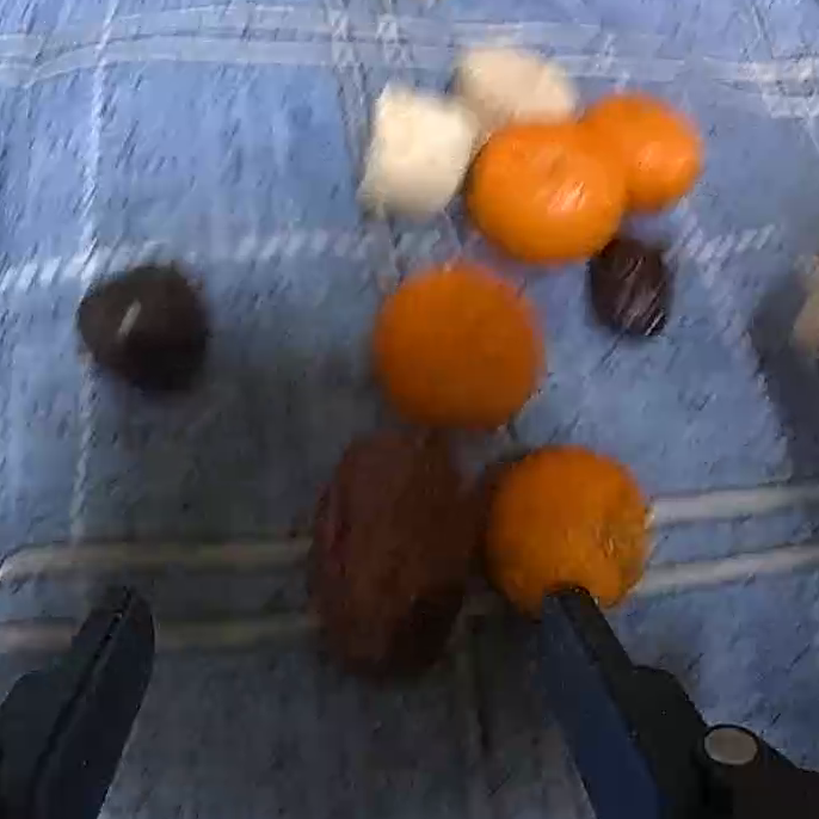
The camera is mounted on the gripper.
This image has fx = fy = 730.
Suppose this photo were printed on window glass so it reads correctly from indoors. Seen from outdoors, is the orange at column 564, row 523 to the left or right of the dark date?
left
Should a person facing the camera turn right to look at the orange at column 564, row 523?
no
